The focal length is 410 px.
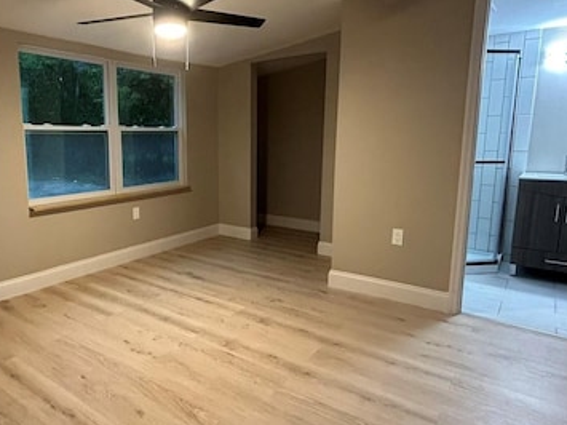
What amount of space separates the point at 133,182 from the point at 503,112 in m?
3.71

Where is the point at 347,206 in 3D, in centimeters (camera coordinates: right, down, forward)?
(47, -5, 353)

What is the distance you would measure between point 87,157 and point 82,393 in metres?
2.40

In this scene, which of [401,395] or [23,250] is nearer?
[401,395]

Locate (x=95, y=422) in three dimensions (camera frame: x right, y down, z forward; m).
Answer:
(-0.87, 0.96, 1.78)

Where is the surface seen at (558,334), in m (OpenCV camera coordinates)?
(1.69, 0.77, 3.06)

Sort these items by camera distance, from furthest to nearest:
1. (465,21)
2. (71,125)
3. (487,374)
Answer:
(71,125), (465,21), (487,374)

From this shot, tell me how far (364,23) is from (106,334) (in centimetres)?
291

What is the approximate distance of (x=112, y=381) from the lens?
6.85ft

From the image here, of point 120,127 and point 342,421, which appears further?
point 120,127

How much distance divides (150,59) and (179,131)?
88 cm

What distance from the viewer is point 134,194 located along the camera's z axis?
13.4 ft

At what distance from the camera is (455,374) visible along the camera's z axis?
2.46 metres

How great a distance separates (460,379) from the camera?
2.41m

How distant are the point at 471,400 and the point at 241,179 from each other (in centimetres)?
347

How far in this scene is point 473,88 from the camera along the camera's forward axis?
2977 millimetres

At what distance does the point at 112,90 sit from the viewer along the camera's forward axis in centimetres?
376

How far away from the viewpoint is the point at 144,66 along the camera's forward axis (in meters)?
4.06

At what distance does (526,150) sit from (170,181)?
363cm

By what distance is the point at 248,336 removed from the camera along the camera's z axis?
8.85 feet

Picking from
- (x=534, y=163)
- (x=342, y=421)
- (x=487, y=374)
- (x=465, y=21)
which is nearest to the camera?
(x=342, y=421)

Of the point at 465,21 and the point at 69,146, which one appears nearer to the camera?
the point at 465,21

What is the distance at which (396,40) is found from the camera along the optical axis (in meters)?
3.14
